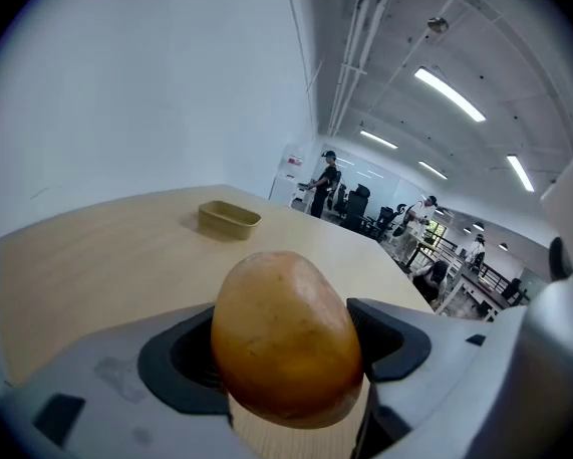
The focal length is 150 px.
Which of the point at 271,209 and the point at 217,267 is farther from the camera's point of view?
the point at 271,209

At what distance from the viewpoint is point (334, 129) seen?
380.1 cm

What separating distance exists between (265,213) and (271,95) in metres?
0.94

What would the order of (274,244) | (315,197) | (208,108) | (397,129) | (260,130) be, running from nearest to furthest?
(274,244), (208,108), (260,130), (315,197), (397,129)

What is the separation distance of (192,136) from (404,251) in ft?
12.27

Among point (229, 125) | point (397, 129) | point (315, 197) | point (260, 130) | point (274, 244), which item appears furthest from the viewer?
point (397, 129)

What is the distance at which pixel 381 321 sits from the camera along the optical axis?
72mm

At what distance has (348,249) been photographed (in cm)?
54.1

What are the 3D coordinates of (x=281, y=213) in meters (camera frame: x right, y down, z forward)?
(-0.023, -0.074, 0.688)

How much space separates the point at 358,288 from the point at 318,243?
8.25 inches

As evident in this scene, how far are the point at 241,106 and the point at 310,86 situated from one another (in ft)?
5.40

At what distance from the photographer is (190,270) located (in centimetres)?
22.0

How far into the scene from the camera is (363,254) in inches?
21.52

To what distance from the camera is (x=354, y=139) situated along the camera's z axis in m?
4.12

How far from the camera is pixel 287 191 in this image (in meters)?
1.88

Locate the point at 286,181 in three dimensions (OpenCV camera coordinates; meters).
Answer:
(-0.001, -0.604, 1.844)

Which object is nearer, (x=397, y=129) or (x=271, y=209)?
(x=271, y=209)

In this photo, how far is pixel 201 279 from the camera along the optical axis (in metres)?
0.21

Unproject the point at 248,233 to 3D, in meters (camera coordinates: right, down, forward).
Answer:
(-0.092, 0.010, 0.360)

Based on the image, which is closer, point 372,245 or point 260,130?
point 372,245

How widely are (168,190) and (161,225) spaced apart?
0.29 meters

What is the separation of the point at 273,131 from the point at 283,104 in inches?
10.45

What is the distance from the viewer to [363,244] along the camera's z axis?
0.67 m
